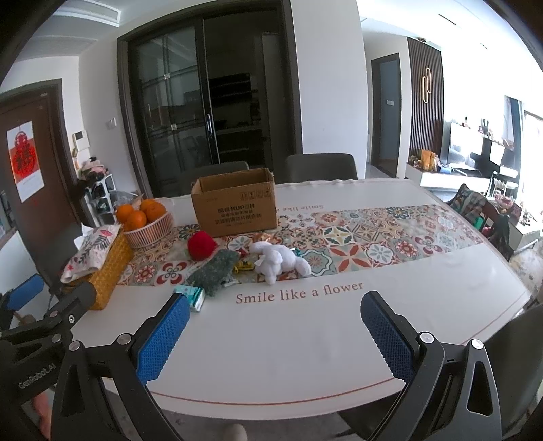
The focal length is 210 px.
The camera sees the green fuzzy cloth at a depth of 434 millimetres.
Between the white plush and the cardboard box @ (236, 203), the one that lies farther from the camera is the cardboard box.
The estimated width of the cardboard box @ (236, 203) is 228 millimetres.
